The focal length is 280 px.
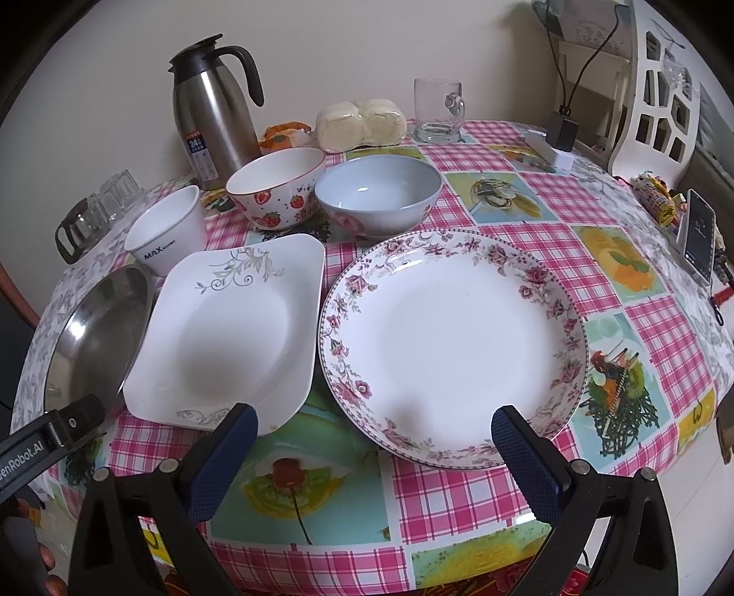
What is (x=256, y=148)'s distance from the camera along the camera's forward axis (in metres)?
0.391

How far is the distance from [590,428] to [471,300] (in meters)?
0.133

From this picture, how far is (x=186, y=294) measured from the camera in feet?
0.731

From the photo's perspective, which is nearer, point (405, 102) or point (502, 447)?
point (502, 447)

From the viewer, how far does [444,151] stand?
36.9cm

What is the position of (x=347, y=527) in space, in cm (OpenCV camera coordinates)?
(-1.4, 11.3, 12.6)

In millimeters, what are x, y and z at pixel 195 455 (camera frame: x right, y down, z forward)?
(-54, 40, 66)

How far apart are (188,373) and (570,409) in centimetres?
26.7

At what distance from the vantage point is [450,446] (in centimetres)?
14.2

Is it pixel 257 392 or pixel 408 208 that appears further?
pixel 408 208

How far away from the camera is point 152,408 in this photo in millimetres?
150

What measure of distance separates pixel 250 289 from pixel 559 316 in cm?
25.0

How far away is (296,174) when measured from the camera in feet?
0.972

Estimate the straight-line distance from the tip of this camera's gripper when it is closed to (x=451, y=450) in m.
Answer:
0.054

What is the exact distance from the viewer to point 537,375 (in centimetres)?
16.3

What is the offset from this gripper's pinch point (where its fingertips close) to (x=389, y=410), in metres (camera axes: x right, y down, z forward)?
(0.009, 0.015, 0.031)

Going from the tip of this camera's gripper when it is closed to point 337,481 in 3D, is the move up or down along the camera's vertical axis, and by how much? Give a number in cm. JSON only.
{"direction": "down", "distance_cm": 5.5}

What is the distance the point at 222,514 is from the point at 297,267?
19.1cm

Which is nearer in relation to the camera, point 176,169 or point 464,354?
point 464,354

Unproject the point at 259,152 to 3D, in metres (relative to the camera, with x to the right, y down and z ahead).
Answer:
(-0.200, -0.302, 0.405)

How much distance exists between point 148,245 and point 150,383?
0.494 ft

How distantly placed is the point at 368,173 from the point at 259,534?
1.040 feet

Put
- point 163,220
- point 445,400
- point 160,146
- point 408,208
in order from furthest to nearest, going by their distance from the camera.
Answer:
point 160,146, point 163,220, point 408,208, point 445,400

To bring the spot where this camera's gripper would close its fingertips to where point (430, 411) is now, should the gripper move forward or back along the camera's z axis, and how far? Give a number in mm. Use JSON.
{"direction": "forward", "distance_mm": 31}

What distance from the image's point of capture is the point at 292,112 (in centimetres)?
46.0

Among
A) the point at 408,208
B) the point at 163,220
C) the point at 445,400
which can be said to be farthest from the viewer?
the point at 163,220

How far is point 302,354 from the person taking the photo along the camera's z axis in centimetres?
17.0
